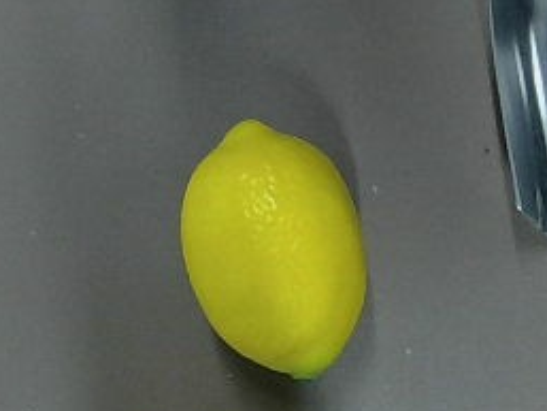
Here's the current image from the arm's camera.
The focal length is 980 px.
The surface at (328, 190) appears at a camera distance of 14 in.
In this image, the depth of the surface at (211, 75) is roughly 16 in.
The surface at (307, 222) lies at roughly 13 in from the camera.
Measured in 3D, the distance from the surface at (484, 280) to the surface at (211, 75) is 5 in.
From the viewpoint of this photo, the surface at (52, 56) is 16 in away.
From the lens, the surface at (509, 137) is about 15 in away.
